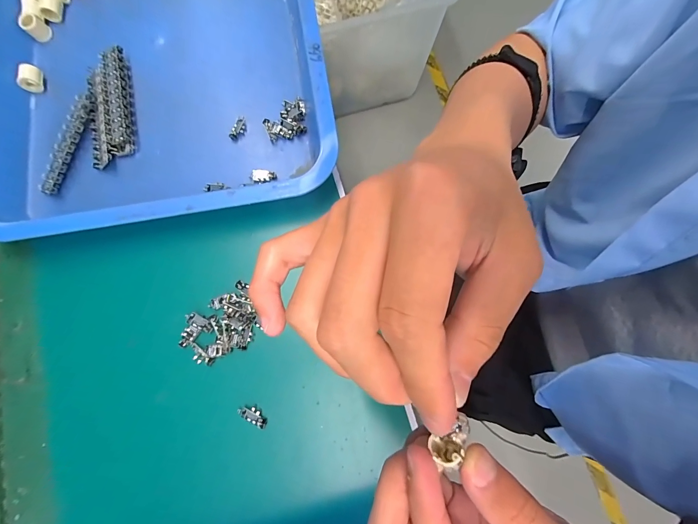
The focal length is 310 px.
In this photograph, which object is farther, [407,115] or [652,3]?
[407,115]

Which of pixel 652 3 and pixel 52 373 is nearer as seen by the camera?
pixel 652 3

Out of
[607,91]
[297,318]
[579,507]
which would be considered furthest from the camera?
[579,507]

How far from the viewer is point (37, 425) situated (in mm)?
278

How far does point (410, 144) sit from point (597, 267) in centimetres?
97.6

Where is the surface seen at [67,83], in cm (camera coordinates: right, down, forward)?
(-29.9, -18.9, 33.2)

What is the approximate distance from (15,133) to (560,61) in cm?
52.4

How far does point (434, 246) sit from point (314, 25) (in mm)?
324

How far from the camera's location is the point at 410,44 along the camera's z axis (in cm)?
94.1

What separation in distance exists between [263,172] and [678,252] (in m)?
0.331

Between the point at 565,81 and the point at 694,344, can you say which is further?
the point at 565,81

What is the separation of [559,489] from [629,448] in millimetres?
376

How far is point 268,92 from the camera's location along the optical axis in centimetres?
33.2

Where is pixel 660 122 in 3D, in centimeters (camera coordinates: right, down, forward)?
(21.1, -9.5, 21.3)

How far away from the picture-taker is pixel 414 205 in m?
0.096

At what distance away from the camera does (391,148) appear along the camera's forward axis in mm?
1119

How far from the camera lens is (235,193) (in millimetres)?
280

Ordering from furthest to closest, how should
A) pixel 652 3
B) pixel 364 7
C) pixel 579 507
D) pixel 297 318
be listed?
pixel 364 7
pixel 579 507
pixel 652 3
pixel 297 318

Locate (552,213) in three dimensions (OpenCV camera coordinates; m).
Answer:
(0.221, -0.052, 0.340)

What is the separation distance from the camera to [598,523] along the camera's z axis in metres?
0.507

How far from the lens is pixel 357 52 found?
0.919m

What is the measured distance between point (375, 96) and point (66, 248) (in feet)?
3.491

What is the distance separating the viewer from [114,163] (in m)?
0.318
